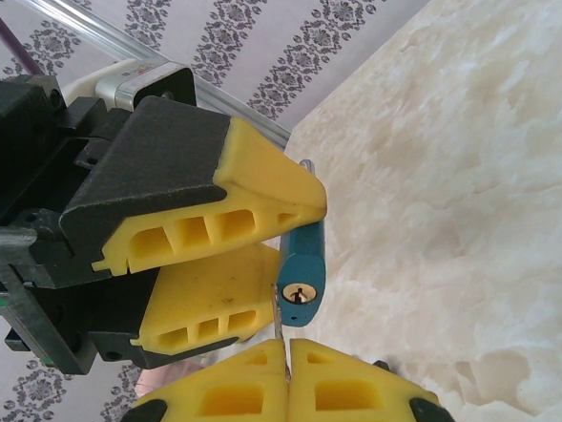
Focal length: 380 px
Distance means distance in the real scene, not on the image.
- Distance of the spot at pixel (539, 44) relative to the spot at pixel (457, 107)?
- Straight line: 0.068 m.
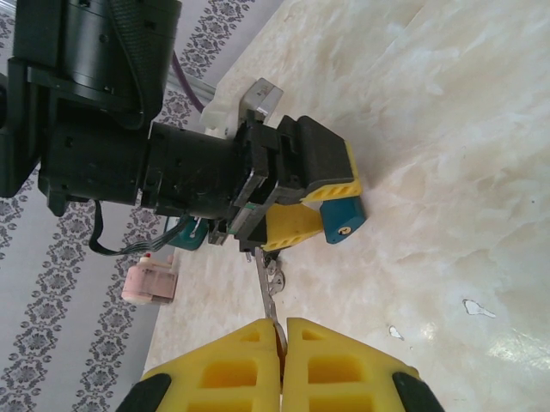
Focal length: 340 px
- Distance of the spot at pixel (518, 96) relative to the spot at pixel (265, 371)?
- Straight line: 0.201 m.
